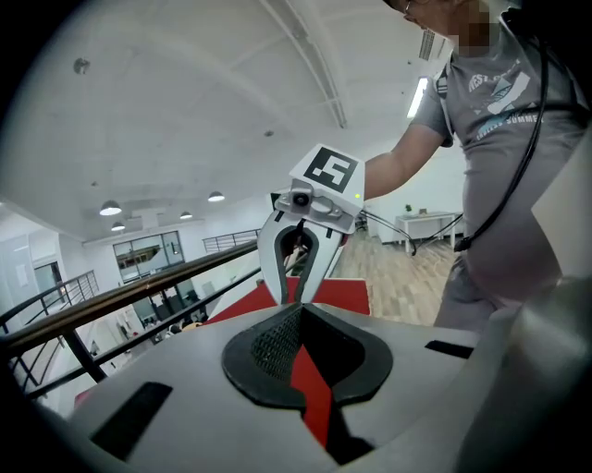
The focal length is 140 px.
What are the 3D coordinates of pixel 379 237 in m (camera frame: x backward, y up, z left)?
(-4.738, -0.094, -2.854)

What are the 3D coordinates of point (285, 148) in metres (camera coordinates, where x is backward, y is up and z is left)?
(-4.519, 3.137, 0.592)

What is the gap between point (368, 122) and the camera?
337.9 cm

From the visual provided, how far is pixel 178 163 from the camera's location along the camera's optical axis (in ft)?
11.352

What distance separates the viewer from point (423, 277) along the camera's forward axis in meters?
1.876

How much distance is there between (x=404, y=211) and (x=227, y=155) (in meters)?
6.023

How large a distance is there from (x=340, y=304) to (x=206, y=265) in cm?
78.4

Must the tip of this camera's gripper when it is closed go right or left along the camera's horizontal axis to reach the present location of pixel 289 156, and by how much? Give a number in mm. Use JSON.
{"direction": "left", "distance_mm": 465}

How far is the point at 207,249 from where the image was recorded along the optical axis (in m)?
7.906

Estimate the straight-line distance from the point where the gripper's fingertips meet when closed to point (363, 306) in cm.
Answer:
57.6

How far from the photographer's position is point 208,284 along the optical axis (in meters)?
7.636

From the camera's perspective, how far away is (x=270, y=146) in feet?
14.345

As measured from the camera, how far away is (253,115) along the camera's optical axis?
109.79 inches

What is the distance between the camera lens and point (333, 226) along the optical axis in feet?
0.565

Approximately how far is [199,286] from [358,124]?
37.234 ft

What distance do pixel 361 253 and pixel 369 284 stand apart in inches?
65.05

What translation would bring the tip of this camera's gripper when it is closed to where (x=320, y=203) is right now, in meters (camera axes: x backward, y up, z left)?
(-0.059, 0.093, -0.015)

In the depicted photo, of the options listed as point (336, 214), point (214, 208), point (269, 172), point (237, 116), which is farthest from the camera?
point (214, 208)

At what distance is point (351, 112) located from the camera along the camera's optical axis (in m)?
2.910

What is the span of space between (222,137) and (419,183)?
19.282 ft

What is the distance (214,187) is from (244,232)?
2.681 m

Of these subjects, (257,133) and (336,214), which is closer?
(336,214)

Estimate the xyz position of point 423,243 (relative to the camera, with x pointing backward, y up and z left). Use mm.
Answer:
(-3311, -237, -3529)

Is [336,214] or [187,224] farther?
[187,224]

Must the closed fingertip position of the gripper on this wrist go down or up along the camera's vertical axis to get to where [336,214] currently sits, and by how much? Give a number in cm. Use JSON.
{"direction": "up", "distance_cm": 7.9}

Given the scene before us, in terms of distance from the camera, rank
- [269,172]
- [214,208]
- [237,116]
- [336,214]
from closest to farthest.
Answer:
[336,214], [237,116], [269,172], [214,208]

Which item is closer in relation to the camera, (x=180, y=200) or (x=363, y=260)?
(x=363, y=260)
